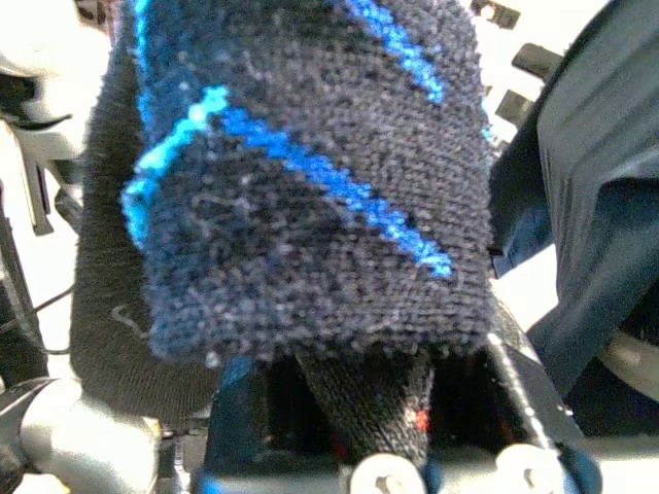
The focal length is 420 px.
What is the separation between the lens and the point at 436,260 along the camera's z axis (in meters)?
0.055

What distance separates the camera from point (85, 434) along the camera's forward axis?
29.1 cm

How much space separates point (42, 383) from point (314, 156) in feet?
1.199

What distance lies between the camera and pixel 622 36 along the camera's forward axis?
360 millimetres

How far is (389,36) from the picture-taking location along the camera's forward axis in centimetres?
5.3

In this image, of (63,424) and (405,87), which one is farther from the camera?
(63,424)

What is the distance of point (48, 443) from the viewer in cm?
29.0

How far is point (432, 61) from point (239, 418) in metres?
0.056

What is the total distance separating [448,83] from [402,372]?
0.041m

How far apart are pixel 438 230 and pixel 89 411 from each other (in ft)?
1.102

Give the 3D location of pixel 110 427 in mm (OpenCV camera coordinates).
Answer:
(-159, 136, 297)

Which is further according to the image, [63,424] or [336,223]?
[63,424]

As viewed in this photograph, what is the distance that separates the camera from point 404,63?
0.178ft

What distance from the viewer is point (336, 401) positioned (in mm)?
57

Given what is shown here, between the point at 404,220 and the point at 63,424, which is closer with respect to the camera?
the point at 404,220

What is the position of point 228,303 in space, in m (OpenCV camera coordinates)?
(-0.014, 0.008, 0.055)

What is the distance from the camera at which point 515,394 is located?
0.194 feet

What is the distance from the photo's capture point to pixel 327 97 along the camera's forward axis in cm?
5.2

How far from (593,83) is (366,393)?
16.78 inches

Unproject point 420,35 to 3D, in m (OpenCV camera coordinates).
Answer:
(0.012, -0.027, 0.055)

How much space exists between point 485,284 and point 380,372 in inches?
0.75
